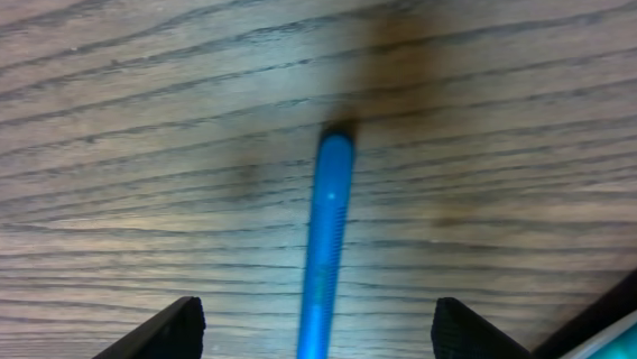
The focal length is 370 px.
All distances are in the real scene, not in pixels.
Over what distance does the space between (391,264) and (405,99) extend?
5.5cm

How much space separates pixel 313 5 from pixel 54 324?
0.161 metres

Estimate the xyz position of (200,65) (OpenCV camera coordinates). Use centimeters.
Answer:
(-3.3, -3.1, 10.0)

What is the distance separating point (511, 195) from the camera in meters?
0.108

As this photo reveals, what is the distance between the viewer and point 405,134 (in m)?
0.103

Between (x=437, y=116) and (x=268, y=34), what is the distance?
0.050m

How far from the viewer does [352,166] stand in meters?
0.109

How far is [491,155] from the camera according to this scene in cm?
10.4

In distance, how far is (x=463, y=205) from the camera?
0.363 feet

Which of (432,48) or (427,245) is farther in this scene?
(427,245)

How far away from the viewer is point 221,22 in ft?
0.313

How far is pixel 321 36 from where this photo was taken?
0.095 metres

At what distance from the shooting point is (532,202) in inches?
4.26

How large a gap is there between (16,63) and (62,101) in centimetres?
1.6

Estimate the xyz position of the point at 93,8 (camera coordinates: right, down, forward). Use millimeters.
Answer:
(-60, -46, 96)

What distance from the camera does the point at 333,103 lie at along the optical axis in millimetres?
102

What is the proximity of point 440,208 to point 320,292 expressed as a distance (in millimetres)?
46

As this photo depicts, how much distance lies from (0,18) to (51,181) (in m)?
0.049

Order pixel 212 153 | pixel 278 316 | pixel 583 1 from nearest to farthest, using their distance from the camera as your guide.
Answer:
pixel 583 1 → pixel 212 153 → pixel 278 316

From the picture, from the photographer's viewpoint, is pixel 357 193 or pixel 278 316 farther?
pixel 278 316

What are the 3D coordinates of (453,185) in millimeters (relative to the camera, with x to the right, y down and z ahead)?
(40, 2, 108)

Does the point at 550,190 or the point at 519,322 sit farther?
the point at 519,322

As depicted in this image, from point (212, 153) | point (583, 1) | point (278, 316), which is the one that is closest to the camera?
point (583, 1)
